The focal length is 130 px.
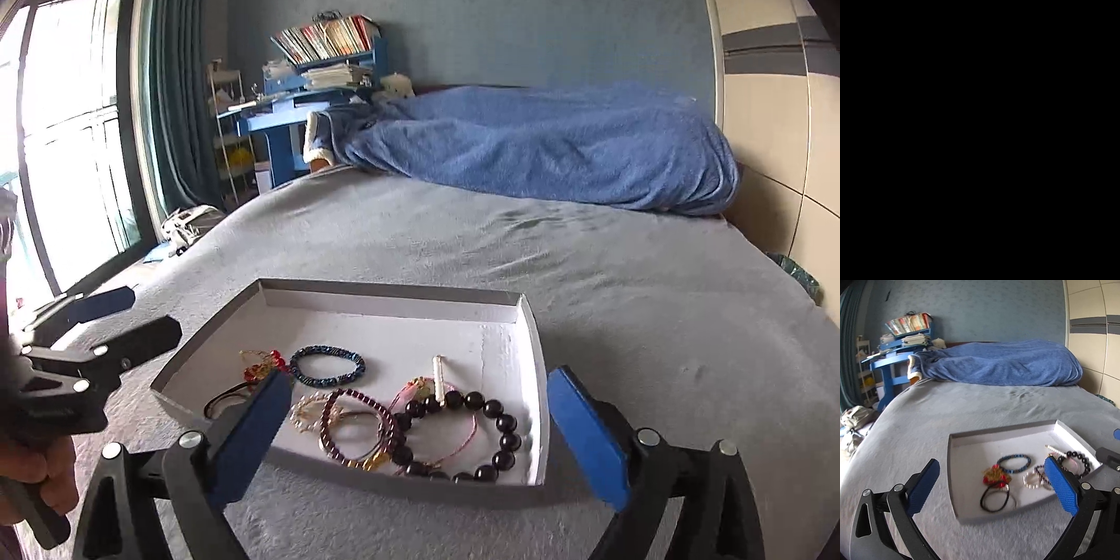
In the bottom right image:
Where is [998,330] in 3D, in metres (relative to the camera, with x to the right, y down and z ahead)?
(0.207, -1.152, 1.425)

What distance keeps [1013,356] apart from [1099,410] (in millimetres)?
751

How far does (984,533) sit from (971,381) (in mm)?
877

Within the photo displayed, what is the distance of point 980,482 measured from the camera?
21.3 cm

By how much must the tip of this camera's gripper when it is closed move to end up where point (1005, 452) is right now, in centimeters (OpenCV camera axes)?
(4.2, 3.4, 14.9)

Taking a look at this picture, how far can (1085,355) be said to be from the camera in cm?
116.5

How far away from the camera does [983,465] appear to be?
0.249m

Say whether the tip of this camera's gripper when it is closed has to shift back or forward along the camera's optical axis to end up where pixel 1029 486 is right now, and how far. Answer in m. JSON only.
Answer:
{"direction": "forward", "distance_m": 0.063}

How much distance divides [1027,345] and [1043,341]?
0.600 ft

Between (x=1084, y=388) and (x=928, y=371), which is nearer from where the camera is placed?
(x=928, y=371)

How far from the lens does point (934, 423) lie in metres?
0.398

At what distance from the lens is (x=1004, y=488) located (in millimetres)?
198

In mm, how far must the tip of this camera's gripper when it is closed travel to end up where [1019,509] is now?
86

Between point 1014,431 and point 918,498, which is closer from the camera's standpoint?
point 918,498

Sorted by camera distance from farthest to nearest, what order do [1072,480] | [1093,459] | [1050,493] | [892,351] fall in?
[892,351] → [1093,459] → [1050,493] → [1072,480]

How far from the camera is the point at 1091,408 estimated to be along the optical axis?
0.505m

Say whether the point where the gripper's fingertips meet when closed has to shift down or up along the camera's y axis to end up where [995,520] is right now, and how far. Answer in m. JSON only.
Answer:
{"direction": "down", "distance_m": 0.102}

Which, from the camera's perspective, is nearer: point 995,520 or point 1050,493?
point 995,520

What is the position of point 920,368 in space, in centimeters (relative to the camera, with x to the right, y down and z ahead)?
(-43.4, -36.4, 83.4)

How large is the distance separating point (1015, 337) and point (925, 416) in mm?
1628

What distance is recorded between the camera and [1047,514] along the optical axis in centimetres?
14.2

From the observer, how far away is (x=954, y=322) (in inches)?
52.32

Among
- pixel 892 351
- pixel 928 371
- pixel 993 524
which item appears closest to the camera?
pixel 993 524

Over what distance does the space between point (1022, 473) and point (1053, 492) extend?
0.069 metres

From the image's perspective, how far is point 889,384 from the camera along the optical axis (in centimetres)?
147.8

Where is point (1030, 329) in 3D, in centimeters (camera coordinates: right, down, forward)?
(66.4, -126.1, 141.1)

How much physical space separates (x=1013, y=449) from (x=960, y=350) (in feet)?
3.608
